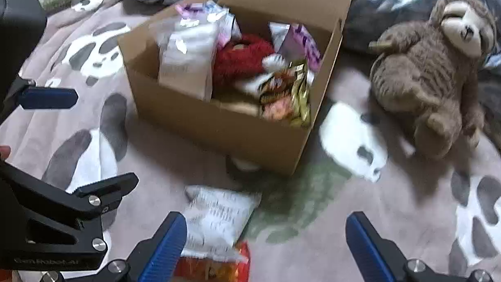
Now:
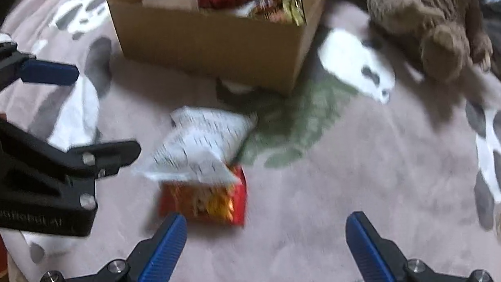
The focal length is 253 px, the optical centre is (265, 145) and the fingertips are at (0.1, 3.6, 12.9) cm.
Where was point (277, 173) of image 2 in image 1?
[277, 248]
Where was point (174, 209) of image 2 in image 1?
[188, 274]
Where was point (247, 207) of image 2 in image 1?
[250, 274]
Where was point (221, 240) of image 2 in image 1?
out of view
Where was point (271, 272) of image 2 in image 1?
out of view
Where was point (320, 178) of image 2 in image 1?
[312, 253]
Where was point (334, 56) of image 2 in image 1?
[334, 134]
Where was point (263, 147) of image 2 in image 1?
[266, 224]
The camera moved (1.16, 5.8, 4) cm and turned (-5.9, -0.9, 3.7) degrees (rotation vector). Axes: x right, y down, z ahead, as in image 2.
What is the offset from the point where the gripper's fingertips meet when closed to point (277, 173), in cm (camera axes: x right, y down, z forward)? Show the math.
Match in image 1: (277, 248)
Lens distortion: too large to triangulate
Depth ≈ 23.1 cm
Right of the camera = (x − centre x) × depth / focal length = (277 − 265) × 23.1 / 253 = 1.1 cm
Down from the camera = (y − centre y) × depth / focal length = (173 − 145) × 23.1 / 253 = 2.6 cm
From the fingertips = (right, down, depth) − fingertips = (1.1, 2.6, 23.1) − (0.1, 3.6, 12.9) = (1.0, -1.0, 10.2) cm
Between the fingers? no
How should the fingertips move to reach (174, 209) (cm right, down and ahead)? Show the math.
Match in image 1: (188, 274)
Lens distortion: too large to triangulate
Depth ≈ 21.2 cm
Right of the camera ≈ -8.2 cm
Down from the camera ≈ 5.8 cm
From the fingertips = (right, down, depth) − fingertips = (-8.2, 5.8, 21.2) − (0.1, 3.6, 12.9) = (-8.3, 2.2, 8.3) cm
Between the fingers? no
